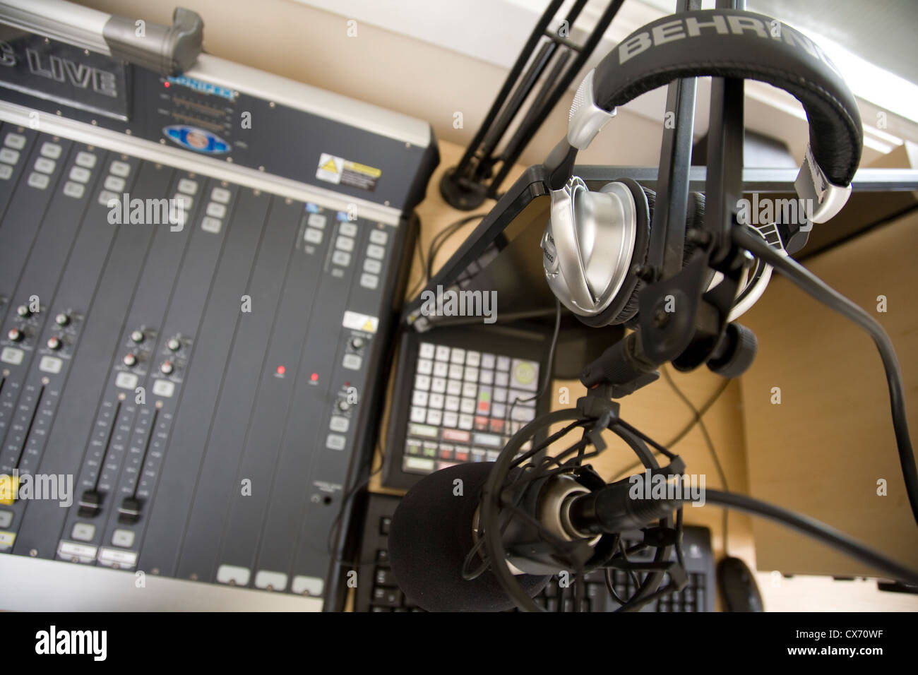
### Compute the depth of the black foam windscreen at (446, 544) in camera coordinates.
401 mm

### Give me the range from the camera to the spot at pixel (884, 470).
659 mm

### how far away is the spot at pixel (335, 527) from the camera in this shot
666 mm

